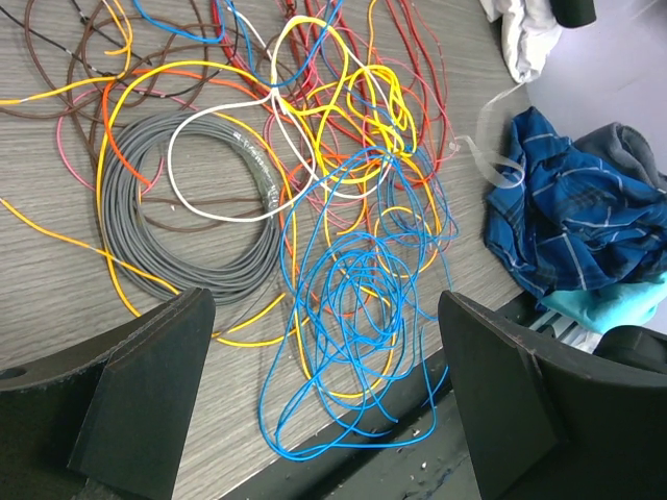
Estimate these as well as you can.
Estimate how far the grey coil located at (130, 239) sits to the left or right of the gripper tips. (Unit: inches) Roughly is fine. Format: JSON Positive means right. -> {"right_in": -4}
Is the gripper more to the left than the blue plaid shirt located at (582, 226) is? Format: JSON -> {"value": true}
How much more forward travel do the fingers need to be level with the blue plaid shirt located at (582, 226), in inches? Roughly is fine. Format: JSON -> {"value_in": 10}
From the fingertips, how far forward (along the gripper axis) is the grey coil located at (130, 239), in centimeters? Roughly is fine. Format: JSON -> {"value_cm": 6}
